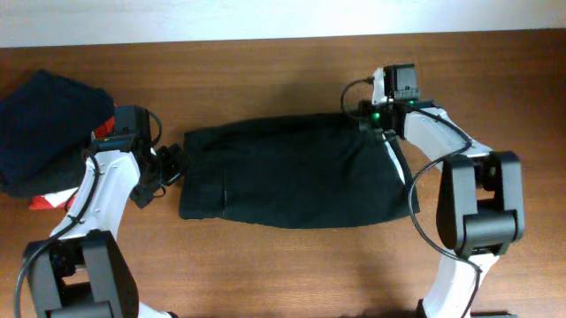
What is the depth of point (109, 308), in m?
0.45
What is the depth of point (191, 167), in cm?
81.3
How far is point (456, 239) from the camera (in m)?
0.52
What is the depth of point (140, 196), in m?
0.79
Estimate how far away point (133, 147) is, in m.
0.62
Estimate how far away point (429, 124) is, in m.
0.64
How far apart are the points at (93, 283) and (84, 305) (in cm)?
3.1
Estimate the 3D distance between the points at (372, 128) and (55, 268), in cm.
65.1
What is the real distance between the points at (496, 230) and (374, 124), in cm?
40.5
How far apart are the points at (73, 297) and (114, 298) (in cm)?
5.2
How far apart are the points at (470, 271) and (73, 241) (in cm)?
51.9
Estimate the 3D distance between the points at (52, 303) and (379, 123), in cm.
65.6
